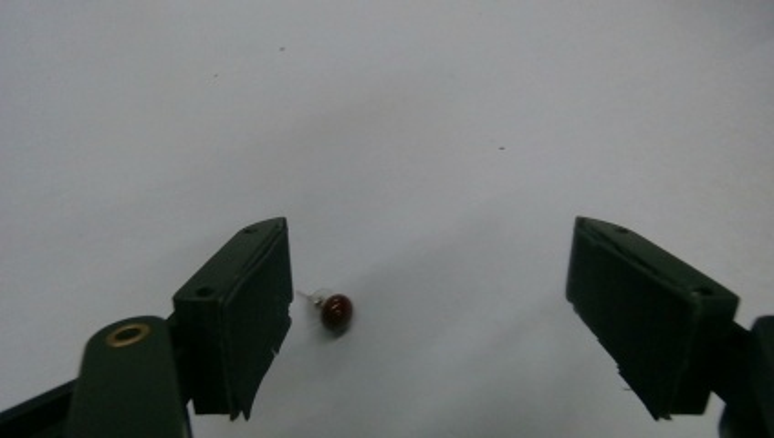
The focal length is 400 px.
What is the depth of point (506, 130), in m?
0.17
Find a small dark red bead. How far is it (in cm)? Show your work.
Pixel: (336, 305)
Edges: (336, 294), (336, 331)
Span in the image = 331 - 294 = 37 px
True span: about 1.2 cm
Depth = focal length * true span / span in the image = 400 * 1.2 / 37 = 13.0 cm
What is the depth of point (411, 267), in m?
0.14
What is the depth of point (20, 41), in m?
0.19
